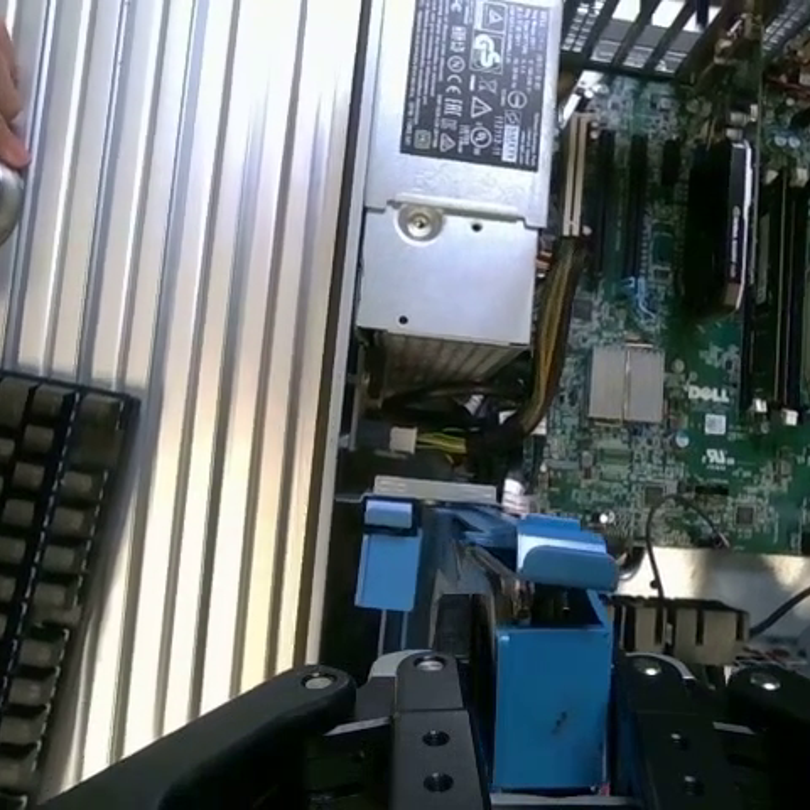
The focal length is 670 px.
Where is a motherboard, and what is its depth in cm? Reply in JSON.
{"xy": [778, 414], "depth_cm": 39.2}
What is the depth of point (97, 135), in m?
0.388
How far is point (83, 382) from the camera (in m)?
0.379
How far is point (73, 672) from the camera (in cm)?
35.7
